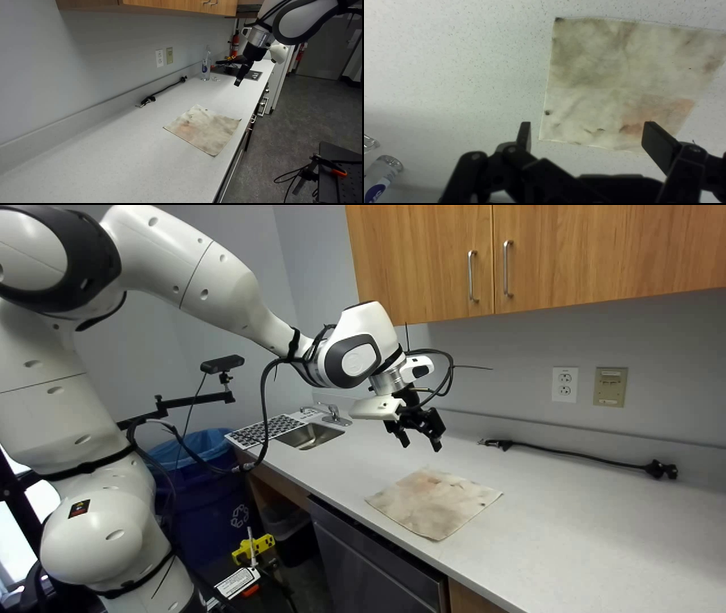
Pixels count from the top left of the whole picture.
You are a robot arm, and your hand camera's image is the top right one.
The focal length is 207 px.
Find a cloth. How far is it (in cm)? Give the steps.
Pixel: (618, 70)
Edge pixels: (548, 76), (702, 94)
Apparent span = √((702 − 548)² + (94 − 76)²) = 155 px
Actual span ≈ 28.8 cm
Depth = focal length × actual span / apparent span = 207 × 28.8 / 155 = 38.5 cm
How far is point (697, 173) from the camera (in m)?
0.088
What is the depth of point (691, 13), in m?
0.313
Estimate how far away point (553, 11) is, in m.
0.334
